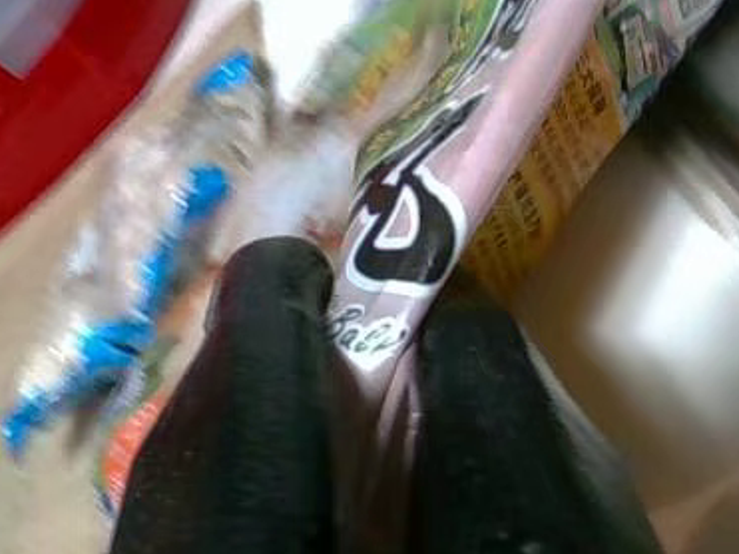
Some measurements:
Which is nearest the camera out of the spot at (x=76, y=136) and the spot at (x=74, y=525)?
[1] the spot at (x=74, y=525)
[2] the spot at (x=76, y=136)
=> [1]
Please tell me the depth of the spot at (x=656, y=299) as seen from the camera.
[1] 4in
[2] 19in
[3] 9in
[4] 40in
=> [1]
the depth at the spot at (x=417, y=16)?
[1] 13in
[2] 6in
=> [2]
Say the depth of the spot at (x=168, y=415).
[1] 3in
[2] 5in
[3] 9in
=> [1]
How far is the spot at (x=656, y=264) located from the spot at (x=76, y=136)?
[1] 13in
[2] 19in
=> [1]
camera to the spot at (x=656, y=264) distance pls
[1] 29in
[2] 15in
[3] 8in
[4] 4in
=> [4]
